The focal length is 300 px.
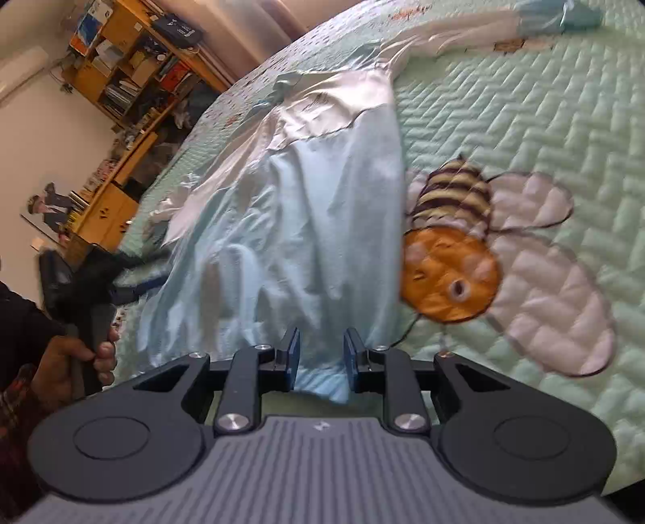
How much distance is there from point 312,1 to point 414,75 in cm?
225.8

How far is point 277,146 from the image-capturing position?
0.400m

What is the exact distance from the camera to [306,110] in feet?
1.405

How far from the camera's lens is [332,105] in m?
0.373

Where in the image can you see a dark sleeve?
[20, 323]

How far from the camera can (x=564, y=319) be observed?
4.11 inches

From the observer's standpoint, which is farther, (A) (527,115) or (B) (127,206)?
(B) (127,206)

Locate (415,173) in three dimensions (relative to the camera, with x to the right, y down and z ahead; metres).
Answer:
(0.068, -0.065, 0.210)

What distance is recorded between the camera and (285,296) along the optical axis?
21.3cm

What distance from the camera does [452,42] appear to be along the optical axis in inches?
11.42

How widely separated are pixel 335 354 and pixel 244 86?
1.408m

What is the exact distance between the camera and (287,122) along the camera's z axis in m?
0.438

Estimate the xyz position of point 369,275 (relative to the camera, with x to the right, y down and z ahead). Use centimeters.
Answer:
(2.8, 0.9, 18.3)

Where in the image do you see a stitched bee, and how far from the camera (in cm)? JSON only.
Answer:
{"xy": [456, 250], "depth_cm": 15.9}

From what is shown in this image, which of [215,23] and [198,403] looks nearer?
[198,403]

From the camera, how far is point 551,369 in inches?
3.87

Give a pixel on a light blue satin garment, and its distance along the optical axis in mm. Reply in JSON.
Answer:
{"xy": [290, 242], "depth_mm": 247}

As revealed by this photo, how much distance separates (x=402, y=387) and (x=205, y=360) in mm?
58

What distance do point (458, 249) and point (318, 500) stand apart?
0.150 meters

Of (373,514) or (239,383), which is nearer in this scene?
(373,514)

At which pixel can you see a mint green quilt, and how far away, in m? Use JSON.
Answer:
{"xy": [504, 121], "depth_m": 0.181}
